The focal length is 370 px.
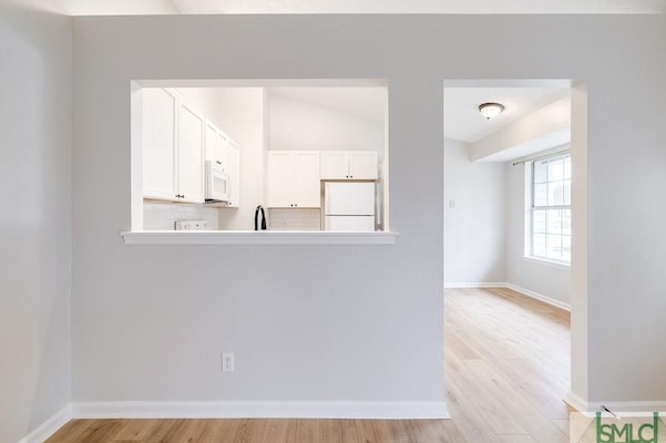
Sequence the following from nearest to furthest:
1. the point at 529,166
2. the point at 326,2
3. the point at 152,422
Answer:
the point at 152,422 → the point at 326,2 → the point at 529,166

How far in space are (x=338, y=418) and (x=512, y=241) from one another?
5.06 metres

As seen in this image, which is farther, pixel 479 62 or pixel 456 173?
pixel 456 173

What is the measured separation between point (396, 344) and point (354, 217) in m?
3.26

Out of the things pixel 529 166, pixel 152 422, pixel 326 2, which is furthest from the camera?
pixel 529 166

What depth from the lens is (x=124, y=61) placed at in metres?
2.19

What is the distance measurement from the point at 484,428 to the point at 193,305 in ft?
6.02

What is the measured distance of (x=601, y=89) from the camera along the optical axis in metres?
2.23

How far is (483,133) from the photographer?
18.6 ft

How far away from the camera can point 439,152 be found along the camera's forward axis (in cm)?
221

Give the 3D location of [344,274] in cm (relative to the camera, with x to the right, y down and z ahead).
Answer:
(7, 32, 221)

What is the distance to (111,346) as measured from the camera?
7.17 feet

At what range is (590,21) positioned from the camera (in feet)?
7.30

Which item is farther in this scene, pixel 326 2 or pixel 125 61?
pixel 326 2

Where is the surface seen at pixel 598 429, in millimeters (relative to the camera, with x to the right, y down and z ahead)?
(1513, 1183, 2105)

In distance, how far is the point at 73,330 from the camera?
7.13 ft

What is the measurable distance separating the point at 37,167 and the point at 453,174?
5.73 meters

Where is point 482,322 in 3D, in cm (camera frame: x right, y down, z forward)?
(169, 114, 416)

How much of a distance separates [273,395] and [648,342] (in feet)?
7.50

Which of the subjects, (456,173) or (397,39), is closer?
(397,39)

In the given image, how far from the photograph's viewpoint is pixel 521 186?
5908 millimetres

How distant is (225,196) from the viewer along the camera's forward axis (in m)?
4.23

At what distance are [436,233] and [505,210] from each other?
4778 mm
